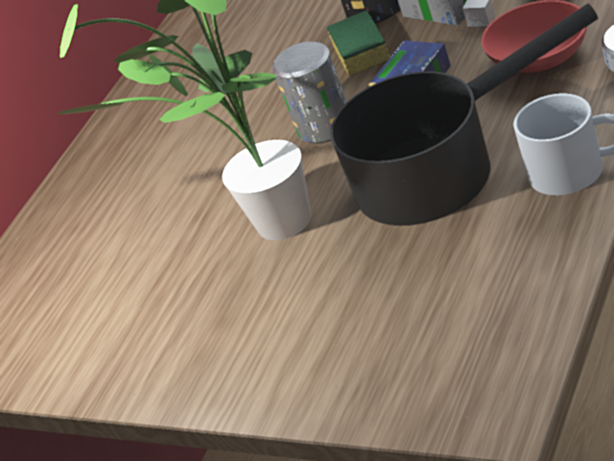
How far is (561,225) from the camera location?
158.0 cm

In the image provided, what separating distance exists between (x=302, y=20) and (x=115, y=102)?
21.57 inches

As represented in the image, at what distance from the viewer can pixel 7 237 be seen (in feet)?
6.228

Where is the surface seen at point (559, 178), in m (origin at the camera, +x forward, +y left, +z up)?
(1.604, -0.278, 0.058)

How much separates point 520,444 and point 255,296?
0.406 meters

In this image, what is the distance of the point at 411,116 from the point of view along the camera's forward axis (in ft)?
5.775

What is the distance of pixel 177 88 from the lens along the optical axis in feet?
5.263

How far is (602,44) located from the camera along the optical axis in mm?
1762

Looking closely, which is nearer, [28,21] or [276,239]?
[276,239]

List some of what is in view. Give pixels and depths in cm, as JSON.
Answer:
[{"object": "block", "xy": [479, 12], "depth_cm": 192.3}, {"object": "pot", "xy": [421, 125], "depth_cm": 176.7}]

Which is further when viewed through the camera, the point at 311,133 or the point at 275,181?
the point at 311,133

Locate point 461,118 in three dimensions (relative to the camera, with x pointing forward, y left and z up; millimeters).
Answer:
(1728, -184, 133)

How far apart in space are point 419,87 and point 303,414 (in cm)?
45.8

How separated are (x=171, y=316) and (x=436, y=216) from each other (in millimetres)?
324

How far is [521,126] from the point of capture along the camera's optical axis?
5.359 ft

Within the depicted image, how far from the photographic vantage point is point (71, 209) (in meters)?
1.902

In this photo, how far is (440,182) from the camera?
162.5 centimetres

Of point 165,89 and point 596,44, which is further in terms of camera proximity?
point 165,89
